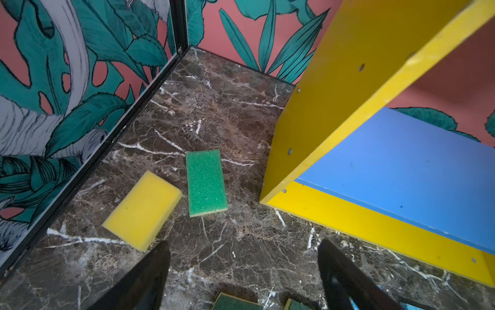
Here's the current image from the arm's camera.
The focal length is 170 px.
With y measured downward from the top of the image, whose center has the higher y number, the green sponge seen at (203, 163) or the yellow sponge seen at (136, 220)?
the yellow sponge
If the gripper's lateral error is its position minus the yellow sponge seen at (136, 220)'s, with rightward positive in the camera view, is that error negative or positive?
positive
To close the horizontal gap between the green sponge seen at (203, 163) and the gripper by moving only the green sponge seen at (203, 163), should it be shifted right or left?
right
